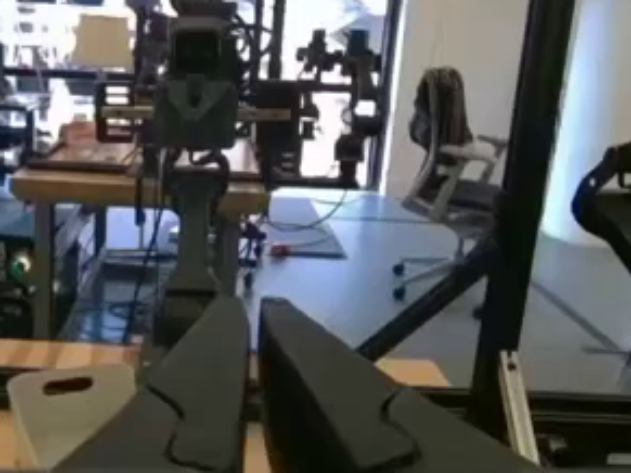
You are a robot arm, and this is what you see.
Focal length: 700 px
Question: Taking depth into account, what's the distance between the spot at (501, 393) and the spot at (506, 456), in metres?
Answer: approximately 0.839 m

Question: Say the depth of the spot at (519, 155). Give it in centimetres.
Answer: approximately 80.8 cm

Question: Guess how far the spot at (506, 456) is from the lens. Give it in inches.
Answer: approximately 2.6 in

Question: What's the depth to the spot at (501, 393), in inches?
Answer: approximately 34.2 in

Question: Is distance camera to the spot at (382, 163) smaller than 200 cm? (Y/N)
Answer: N

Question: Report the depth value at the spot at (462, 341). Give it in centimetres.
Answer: approximately 312.3 cm

